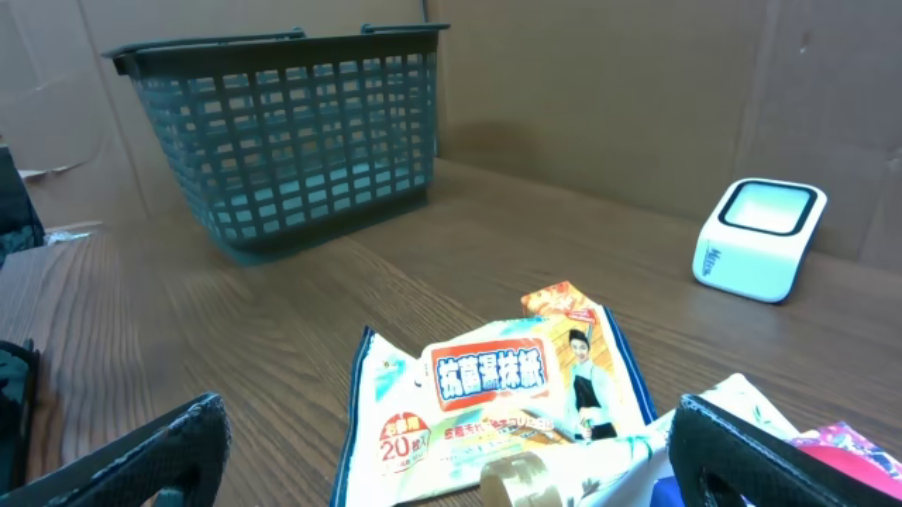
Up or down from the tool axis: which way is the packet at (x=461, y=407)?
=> down
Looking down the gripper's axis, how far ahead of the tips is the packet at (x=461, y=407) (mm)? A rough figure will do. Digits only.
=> 161
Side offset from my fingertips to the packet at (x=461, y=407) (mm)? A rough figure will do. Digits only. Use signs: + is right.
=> 9
